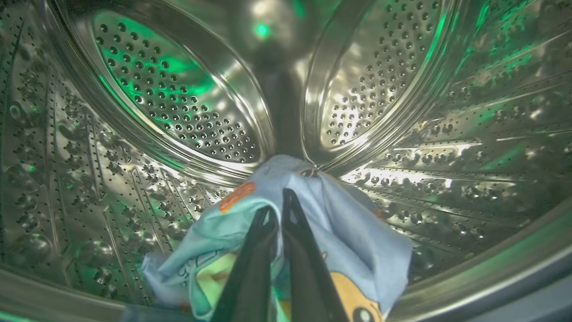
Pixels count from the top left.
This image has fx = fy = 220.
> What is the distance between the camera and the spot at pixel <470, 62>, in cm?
Approximately 26 cm
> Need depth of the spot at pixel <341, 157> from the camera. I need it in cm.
Approximately 38 cm
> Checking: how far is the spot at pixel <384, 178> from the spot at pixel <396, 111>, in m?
Approximately 0.10 m
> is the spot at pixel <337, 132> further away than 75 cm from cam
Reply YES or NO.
NO
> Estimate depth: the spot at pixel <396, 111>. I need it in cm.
Approximately 34 cm
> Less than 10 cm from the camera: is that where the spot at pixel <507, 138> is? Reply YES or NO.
NO
